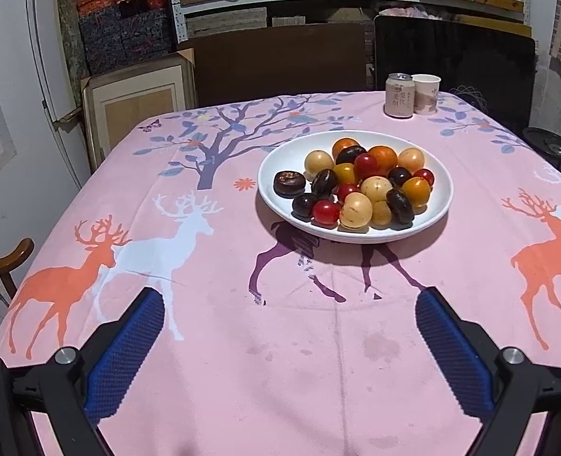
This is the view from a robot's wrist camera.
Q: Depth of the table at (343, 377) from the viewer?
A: Approx. 22 centimetres.
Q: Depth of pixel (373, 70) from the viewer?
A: Approx. 129 centimetres.
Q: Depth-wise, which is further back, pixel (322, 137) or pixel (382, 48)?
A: Pixel (382, 48).
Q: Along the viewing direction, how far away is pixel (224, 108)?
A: Approx. 71 centimetres.
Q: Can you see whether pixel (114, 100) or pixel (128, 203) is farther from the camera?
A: Pixel (114, 100).
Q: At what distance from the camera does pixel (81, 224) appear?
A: Approx. 39 centimetres.
